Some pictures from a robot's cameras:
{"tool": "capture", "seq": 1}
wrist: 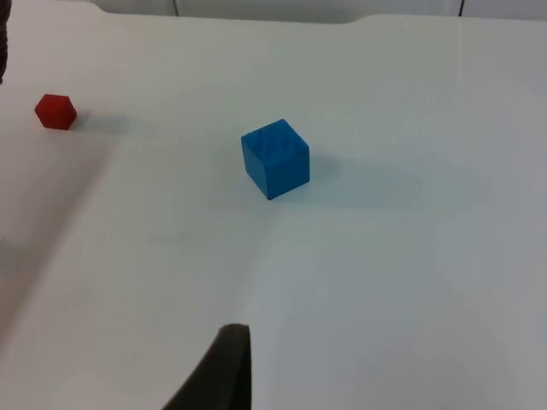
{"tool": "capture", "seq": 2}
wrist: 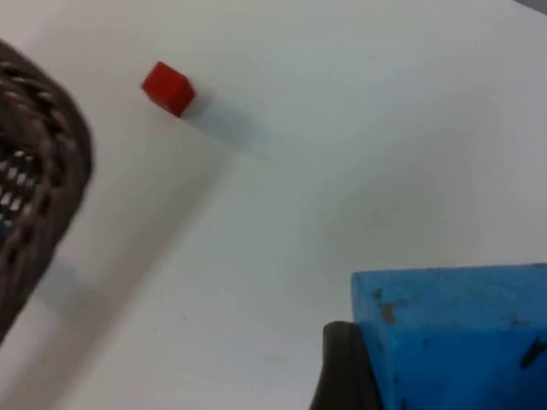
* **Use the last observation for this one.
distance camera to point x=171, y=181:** 42.5 cm
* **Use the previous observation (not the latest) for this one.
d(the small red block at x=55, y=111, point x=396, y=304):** 41.3 cm
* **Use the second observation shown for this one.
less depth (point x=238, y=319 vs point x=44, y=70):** point x=238, y=319
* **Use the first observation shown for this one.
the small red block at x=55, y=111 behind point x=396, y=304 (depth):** 14.5 cm
